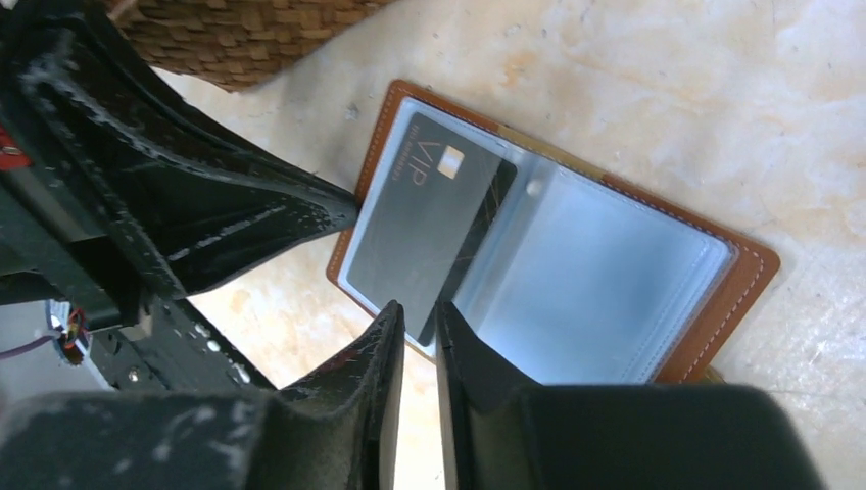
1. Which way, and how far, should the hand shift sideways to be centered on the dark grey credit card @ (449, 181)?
1.1 centimeters right
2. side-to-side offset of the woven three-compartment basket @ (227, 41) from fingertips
8.9 centimeters left
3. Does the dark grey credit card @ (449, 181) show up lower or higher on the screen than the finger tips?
higher
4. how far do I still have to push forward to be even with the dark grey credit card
~5.4 centimeters
